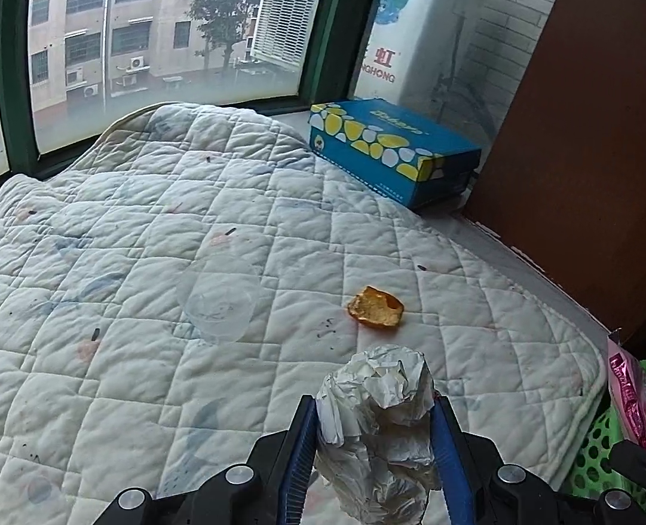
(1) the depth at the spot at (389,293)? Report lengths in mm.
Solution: 357mm
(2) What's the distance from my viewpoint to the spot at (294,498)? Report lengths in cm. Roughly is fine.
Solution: 7cm
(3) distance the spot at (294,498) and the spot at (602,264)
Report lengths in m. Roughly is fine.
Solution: 0.46m
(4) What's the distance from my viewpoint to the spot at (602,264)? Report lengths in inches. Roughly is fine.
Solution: 14in
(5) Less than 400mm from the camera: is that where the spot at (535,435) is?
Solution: Yes
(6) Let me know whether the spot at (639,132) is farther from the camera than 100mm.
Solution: Yes
